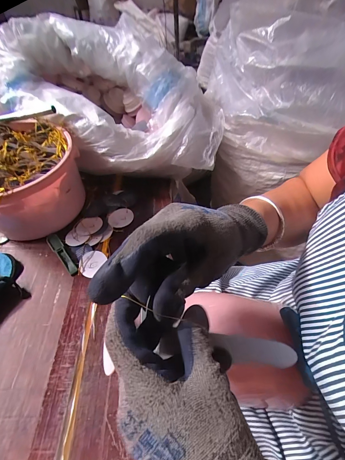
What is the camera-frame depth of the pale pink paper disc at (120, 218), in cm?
53.1
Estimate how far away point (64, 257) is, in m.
0.461
